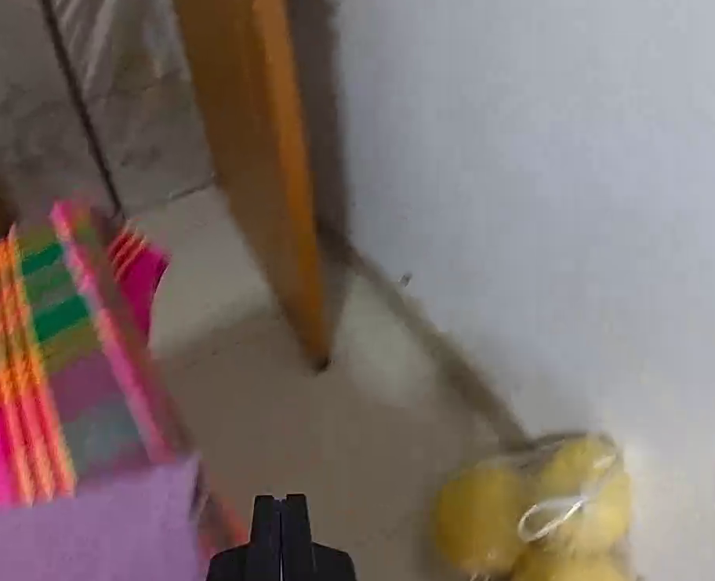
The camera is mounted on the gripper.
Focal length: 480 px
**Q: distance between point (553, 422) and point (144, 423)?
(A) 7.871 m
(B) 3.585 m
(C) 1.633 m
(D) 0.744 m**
(D) 0.744 m

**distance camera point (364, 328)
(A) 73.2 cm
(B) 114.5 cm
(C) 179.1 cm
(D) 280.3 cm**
(B) 114.5 cm

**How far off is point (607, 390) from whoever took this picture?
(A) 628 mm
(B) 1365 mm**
(A) 628 mm

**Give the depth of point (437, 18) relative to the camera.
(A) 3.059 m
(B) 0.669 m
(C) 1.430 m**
(B) 0.669 m

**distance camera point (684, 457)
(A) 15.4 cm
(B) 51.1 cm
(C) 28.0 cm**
(B) 51.1 cm

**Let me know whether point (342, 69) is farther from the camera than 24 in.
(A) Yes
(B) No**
(A) Yes

